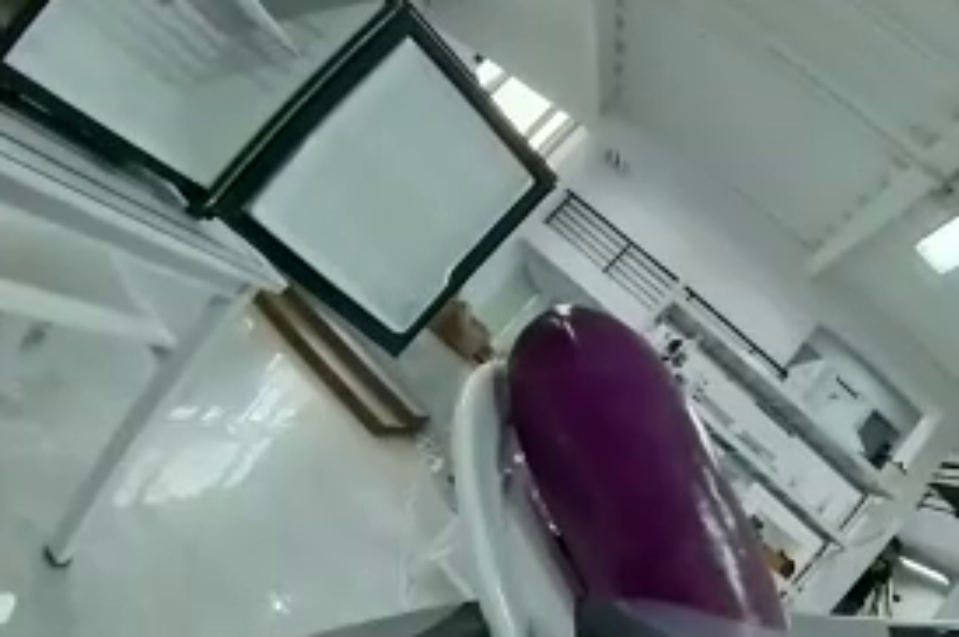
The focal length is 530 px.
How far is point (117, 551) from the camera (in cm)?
102.4
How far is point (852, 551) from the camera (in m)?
3.177
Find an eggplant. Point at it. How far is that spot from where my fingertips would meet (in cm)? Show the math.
Where the fingertips would meet: at (565, 595), depth ≈ 11.0 cm
Eggplant: at (621, 474), depth ≈ 11.9 cm
Ahead = object depth - fingertip depth = 11.9 - 11.0 = 0.9 cm
Right of the fingertips ≈ 1.3 cm
Down from the fingertips ≈ -2.5 cm
Distance = √(ahead² + right² + down²) = √(0.9² + 1.3² + (-2.5)²) = 3.0 cm
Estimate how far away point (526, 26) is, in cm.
394.9
